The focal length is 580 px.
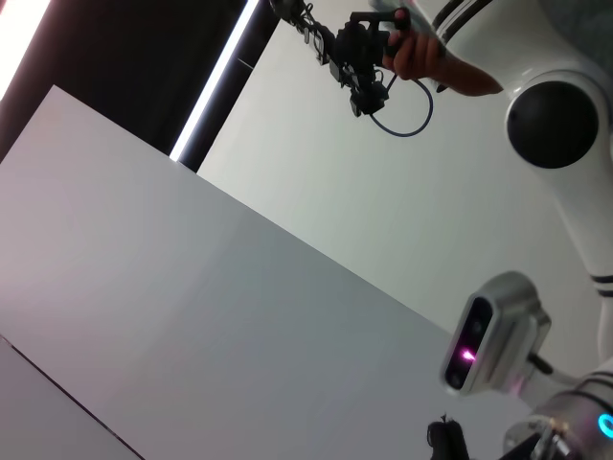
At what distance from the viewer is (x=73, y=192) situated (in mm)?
1004

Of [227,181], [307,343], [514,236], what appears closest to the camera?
[307,343]

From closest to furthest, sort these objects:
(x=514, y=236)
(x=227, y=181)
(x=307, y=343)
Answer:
(x=307, y=343) < (x=514, y=236) < (x=227, y=181)

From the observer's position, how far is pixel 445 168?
7.296 ft

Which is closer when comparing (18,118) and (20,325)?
(20,325)

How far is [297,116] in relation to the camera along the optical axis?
2793mm

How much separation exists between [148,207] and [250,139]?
211.8 centimetres

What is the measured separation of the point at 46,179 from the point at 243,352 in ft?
1.557

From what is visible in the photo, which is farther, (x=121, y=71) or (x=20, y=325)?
(x=121, y=71)

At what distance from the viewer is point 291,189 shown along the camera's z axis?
2.653 m

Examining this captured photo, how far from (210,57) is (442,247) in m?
2.586

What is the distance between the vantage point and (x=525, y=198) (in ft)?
6.843

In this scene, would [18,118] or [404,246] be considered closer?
[404,246]

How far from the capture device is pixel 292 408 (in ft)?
2.737

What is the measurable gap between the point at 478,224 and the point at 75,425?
1643 millimetres

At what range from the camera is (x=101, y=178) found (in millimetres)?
996

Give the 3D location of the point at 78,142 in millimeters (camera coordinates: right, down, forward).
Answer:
(-388, -158, 1028)

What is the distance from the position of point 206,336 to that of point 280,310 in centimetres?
12.1

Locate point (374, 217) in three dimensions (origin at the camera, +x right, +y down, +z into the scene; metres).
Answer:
(0.294, -0.062, 2.316)

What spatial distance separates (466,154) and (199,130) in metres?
2.506

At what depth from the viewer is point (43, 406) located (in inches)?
33.19

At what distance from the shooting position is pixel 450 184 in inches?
86.64

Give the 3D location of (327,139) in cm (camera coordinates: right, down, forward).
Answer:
(12.0, -41.4, 258.6)
